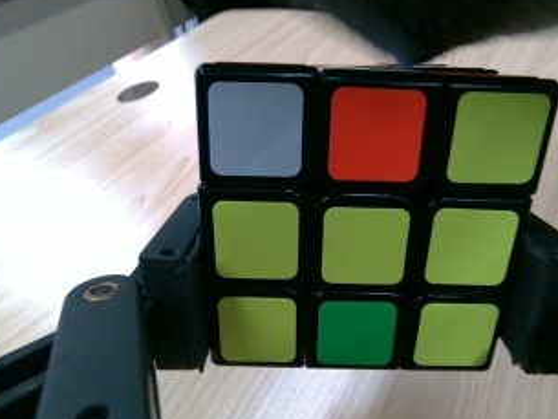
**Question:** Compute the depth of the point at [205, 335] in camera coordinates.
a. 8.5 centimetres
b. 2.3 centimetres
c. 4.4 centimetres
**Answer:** a.

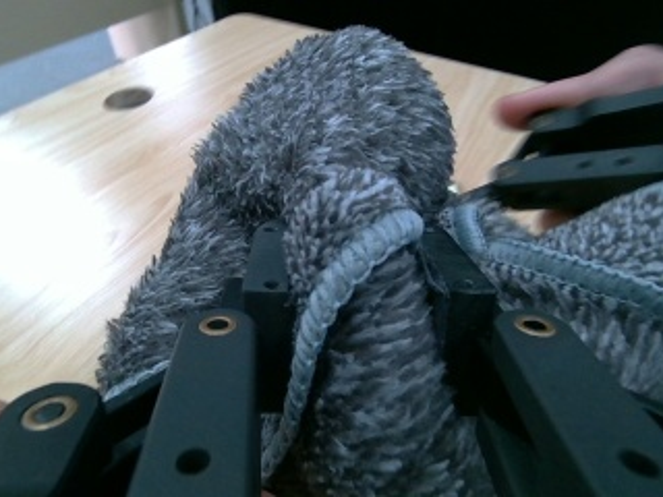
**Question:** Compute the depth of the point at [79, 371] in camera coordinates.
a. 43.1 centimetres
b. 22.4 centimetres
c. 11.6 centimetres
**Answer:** b.

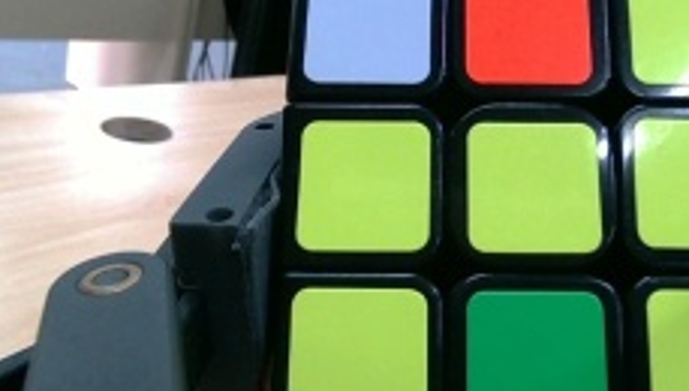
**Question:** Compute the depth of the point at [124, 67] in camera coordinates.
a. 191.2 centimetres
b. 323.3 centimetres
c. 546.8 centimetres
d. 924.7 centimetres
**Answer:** a.

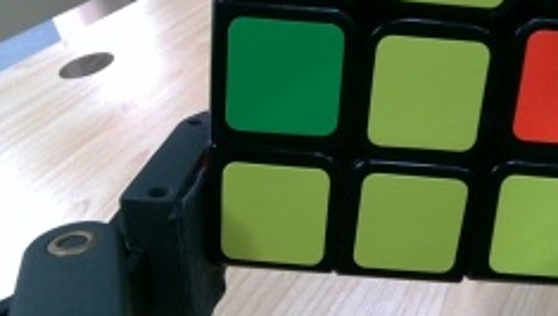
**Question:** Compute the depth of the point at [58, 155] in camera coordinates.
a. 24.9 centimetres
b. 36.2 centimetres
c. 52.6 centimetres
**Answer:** b.

